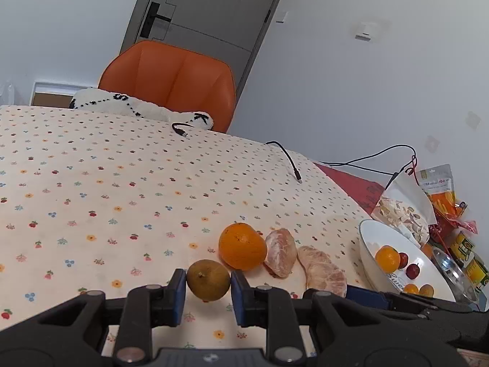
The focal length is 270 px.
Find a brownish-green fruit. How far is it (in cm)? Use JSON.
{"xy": [208, 279], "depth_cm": 14.8}
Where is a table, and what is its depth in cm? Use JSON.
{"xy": [50, 187], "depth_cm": 23.2}
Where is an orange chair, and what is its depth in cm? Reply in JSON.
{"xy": [170, 79], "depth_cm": 87.2}
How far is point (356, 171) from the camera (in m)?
1.01
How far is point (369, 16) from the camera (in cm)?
85.2
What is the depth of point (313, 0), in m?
1.15
